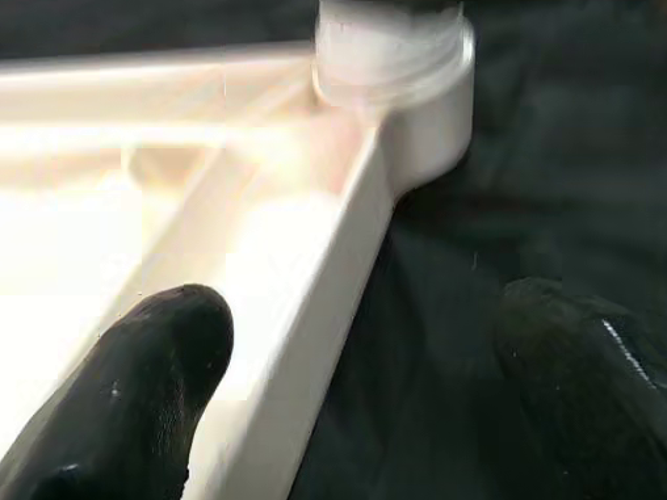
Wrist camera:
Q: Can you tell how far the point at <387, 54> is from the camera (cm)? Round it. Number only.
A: 17
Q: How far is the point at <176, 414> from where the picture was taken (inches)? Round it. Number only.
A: 3
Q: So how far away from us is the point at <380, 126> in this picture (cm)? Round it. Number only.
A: 18
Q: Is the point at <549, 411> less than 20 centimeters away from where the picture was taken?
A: Yep.
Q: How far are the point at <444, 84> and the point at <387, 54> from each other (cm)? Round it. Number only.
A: 2
